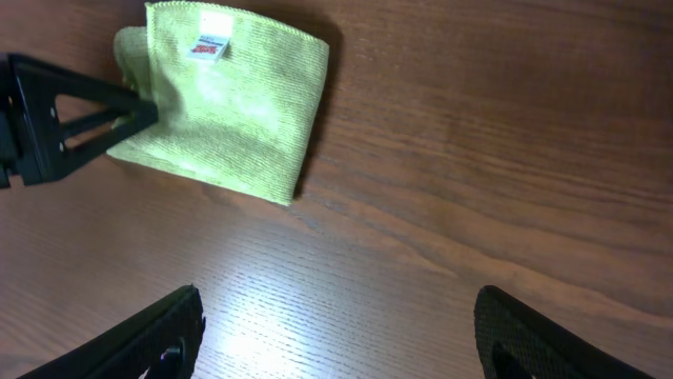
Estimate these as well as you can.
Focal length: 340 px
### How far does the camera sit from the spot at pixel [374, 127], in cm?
About 25.6 centimetres.

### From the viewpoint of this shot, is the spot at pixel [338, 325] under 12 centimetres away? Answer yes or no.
no

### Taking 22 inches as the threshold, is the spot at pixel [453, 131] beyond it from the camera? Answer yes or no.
no

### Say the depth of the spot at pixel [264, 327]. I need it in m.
About 0.267 metres from the camera.

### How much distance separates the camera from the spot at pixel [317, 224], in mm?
Somewhere near 262 millimetres.

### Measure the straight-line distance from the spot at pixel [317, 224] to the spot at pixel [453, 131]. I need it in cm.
Close to 12.2 centimetres.

